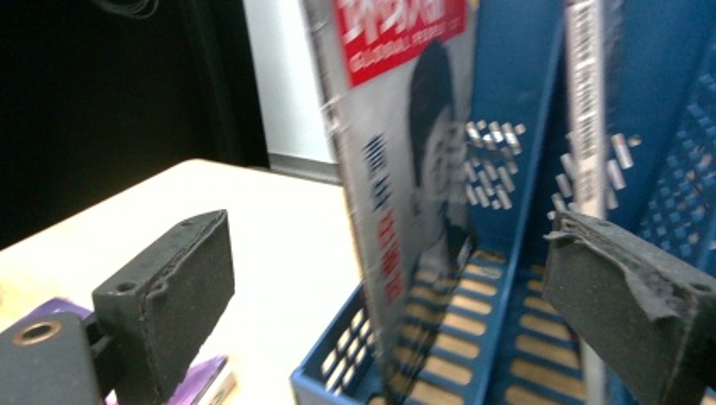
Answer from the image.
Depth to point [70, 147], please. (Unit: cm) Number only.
130

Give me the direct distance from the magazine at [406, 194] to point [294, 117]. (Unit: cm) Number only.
167

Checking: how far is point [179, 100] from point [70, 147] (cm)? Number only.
47

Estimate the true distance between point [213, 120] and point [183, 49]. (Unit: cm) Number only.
31

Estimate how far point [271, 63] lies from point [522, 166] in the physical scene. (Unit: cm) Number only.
159

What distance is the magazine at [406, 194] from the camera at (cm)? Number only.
21

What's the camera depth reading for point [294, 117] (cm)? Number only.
179

